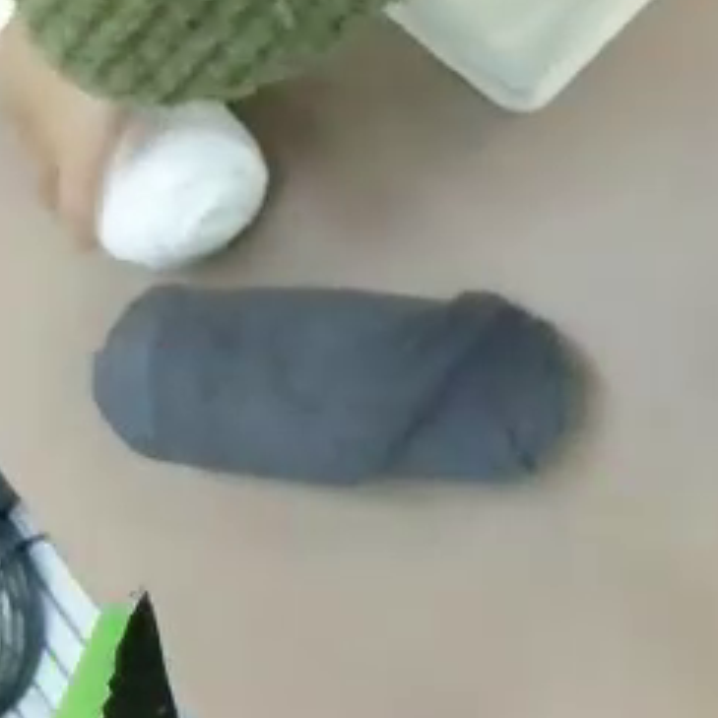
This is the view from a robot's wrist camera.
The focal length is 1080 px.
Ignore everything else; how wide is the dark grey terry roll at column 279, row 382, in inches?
3.1 in

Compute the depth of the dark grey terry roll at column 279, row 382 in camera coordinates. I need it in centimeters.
43.5 cm

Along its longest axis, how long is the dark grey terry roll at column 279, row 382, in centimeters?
20.9 cm

